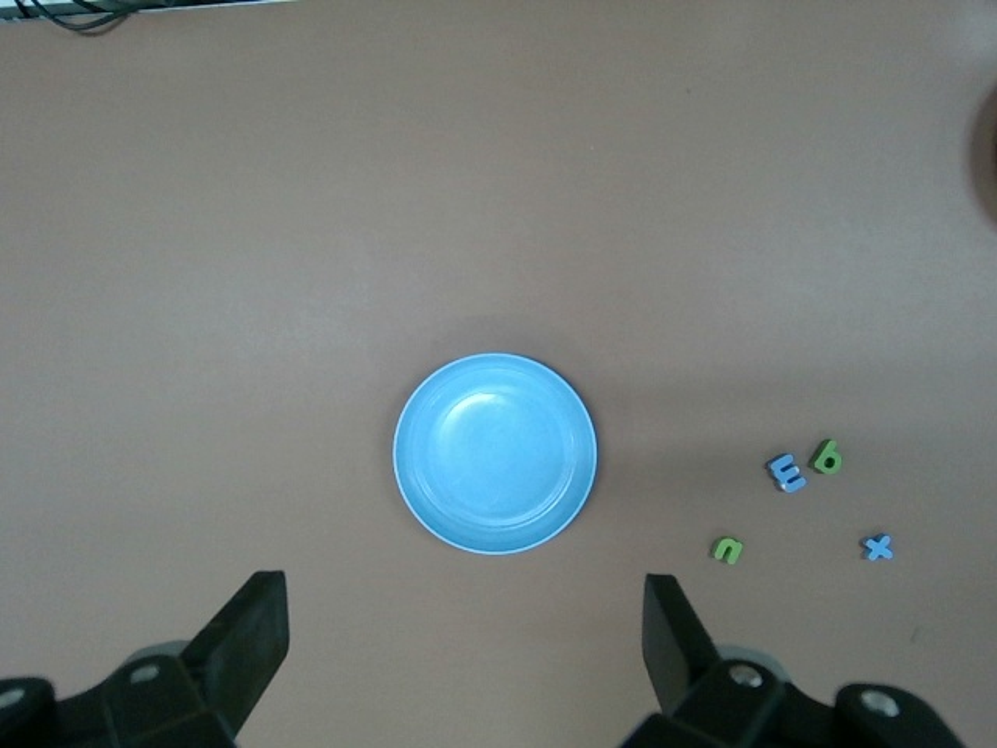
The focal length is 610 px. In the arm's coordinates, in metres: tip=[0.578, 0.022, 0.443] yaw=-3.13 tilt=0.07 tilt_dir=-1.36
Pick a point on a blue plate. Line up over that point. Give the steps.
Blue plate: at (496, 435)
Going straight down, the gripper lands at: (500, 433)
Error right in the picture ≈ -0.005 m
Error up in the picture ≈ -0.003 m
Picture right, in the arm's axes = (cos(yaw), sin(yaw)) = (cos(-3.13), sin(-3.13)) = (-1.000, -0.012)
Picture up, in the arm's axes = (-sin(yaw), cos(yaw)) = (0.012, -1.000)
Move = error right * picture right + error up * picture up = -0.005 * (-1.000, -0.012) + (-0.003) * (0.012, -1.000) = (0.005, 0.003) m
Goal = tip + move = (0.578, 0.022) + (0.005, 0.003) = (0.583, 0.025) m
Length of the move = sqrt(0.005^2 + 0.003^2) = 0.006 m
Lined up already (within 0.02 m)? 0.006 < 0.02, so yes
